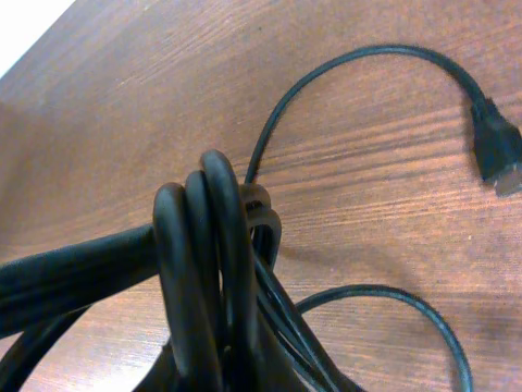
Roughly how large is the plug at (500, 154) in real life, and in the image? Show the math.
Actual size ~ 5.1 cm
Opposite edges: (479, 101), (516, 192)
Apparent size = sqrt((516 - 479)**2 + (192 - 101)**2) = 98 px
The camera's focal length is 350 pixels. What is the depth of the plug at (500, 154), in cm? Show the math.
Distance = focal length * actual size / apparent size = 350 * 5.1 / 98 = 18.2 cm
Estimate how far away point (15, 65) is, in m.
0.757
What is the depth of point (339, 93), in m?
0.244
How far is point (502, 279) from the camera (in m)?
0.169
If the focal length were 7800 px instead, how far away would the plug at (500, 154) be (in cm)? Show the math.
Distance = focal length * actual size / apparent size = 7800 * 5.1 / 98 = 405.9 cm
